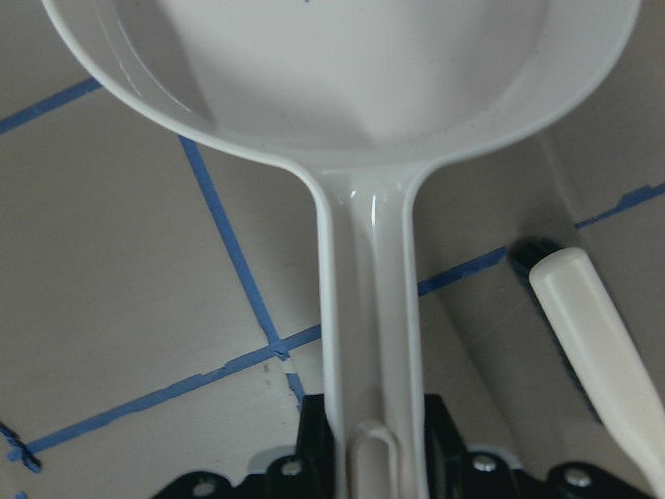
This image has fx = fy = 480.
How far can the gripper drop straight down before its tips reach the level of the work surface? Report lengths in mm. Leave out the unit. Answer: 187
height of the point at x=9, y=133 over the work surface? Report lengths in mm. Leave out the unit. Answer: 0
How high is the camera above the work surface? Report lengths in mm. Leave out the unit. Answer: 343
